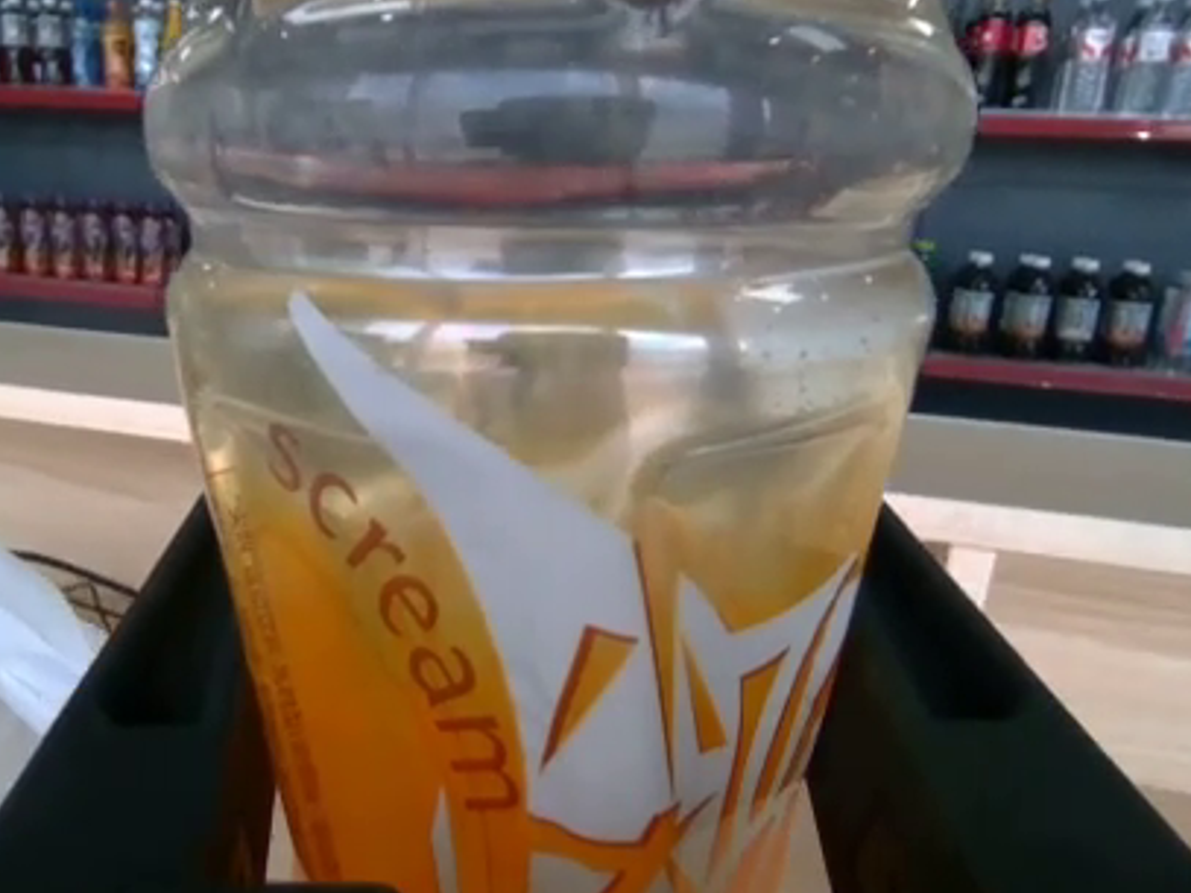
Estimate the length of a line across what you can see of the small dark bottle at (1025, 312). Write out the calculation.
True size: about 17.8 cm
Endpoints: (1018, 354), (1036, 256)
Size in pixels = sqrt((1036 - 1018)^2 + (354 - 256)^2) = 100 px
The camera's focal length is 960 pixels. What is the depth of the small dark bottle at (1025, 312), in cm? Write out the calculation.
Depth = focal length * true size / size in pixels = 960 * 17.8 / 100 = 170.9 cm
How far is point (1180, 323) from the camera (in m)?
1.66
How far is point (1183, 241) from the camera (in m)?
1.78
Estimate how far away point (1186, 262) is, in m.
1.80
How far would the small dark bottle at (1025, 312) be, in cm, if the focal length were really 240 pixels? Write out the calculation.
Depth = focal length * true size / size in pixels = 240 * 17.8 / 100 = 42.7 cm
